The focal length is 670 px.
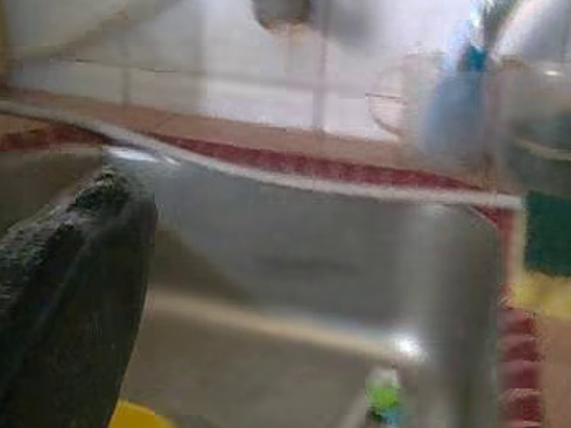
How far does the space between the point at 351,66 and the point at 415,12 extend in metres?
0.068

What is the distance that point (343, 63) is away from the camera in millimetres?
542

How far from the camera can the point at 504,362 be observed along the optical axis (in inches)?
11.62

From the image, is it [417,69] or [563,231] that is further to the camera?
[417,69]

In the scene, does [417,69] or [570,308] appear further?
[417,69]

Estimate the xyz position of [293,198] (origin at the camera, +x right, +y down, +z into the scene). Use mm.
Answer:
(6, -12, 502)

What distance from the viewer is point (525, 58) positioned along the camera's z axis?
19.44 inches

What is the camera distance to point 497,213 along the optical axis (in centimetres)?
43.3

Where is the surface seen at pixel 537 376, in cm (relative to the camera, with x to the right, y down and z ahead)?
(10.7, 6.9, 28.1)

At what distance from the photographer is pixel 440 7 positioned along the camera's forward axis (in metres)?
0.499

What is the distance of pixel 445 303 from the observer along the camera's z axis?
470 mm

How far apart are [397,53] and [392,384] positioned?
0.256 m

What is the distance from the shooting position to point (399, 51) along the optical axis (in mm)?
523

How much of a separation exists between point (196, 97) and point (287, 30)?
0.350ft

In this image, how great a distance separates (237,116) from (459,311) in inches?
10.25

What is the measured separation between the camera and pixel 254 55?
563 mm

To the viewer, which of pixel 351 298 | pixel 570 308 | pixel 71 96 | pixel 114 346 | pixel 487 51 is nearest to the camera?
pixel 114 346

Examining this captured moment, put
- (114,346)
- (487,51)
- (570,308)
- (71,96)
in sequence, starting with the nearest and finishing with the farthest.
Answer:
(114,346) < (570,308) < (487,51) < (71,96)

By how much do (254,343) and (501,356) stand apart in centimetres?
27.1

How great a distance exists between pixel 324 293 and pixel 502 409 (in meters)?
0.266

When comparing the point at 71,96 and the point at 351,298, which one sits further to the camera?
the point at 71,96

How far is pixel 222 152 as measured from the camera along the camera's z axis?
52.6 centimetres

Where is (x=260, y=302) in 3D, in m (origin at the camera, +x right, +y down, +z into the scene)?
(-0.020, 0.072, 0.552)
